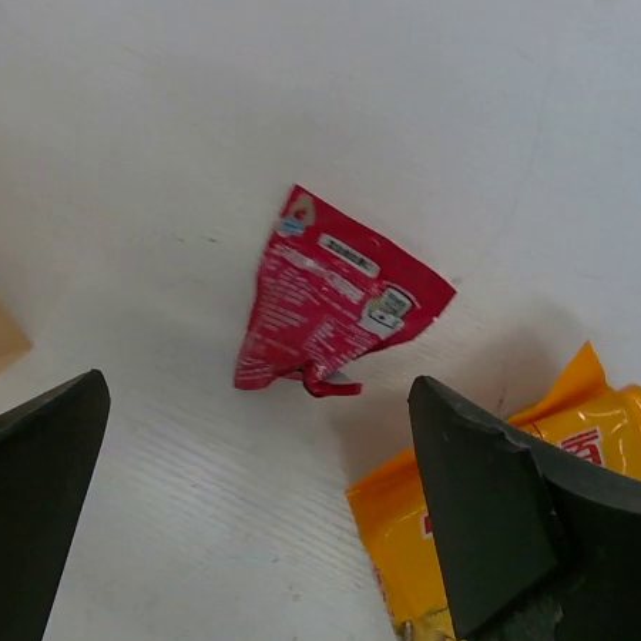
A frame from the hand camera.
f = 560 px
Query: fingers to the orange-yellow pouch how far
A. 55 millimetres
B. 117 millimetres
C. 248 millimetres
Result: B
Query: Is the target, the red packet, left or right of where the fingers are?
A. right
B. left
Result: A
Query: tcp to the red packet along the approach axis, how far
A. 171 millimetres
B. 49 millimetres
C. 320 millimetres
D. 92 millimetres
Result: D
